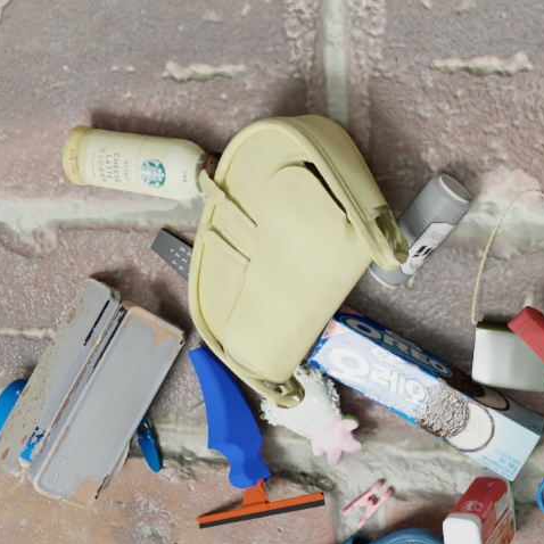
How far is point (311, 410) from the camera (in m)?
1.026
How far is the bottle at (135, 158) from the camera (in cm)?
99.4
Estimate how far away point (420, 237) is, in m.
0.916
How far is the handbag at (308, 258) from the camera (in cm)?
94.1
